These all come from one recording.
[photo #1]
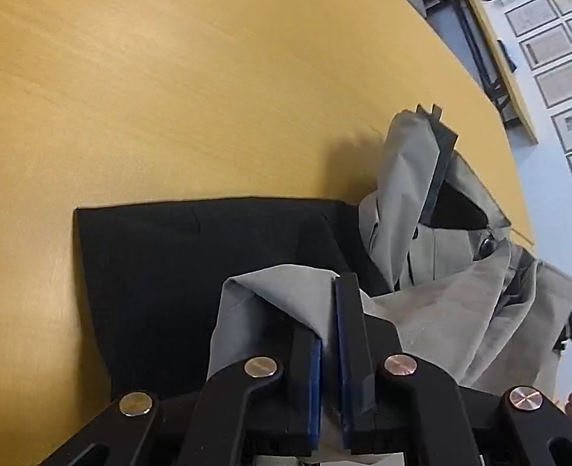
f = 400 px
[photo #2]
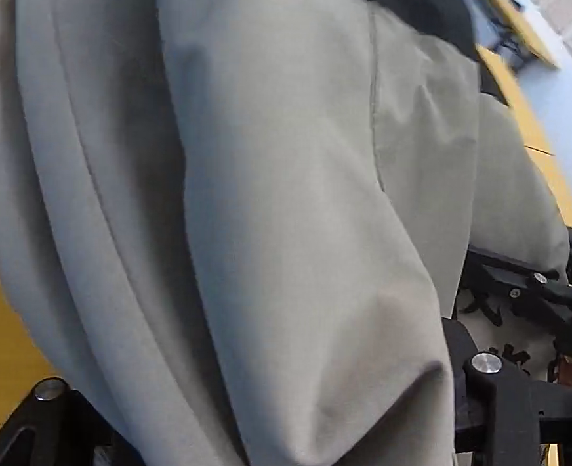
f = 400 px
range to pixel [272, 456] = 6 centimetres
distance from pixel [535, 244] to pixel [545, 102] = 225 centimetres
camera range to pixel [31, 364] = 22 centimetres
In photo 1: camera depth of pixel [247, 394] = 7 centimetres
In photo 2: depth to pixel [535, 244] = 14 centimetres
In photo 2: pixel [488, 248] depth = 15 centimetres
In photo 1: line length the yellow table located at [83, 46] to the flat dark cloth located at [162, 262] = 11 centimetres
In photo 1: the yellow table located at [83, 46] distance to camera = 16 centimetres
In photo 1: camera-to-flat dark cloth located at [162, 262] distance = 17 centimetres
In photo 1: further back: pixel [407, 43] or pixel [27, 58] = pixel [407, 43]
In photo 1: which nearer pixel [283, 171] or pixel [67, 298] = pixel [67, 298]
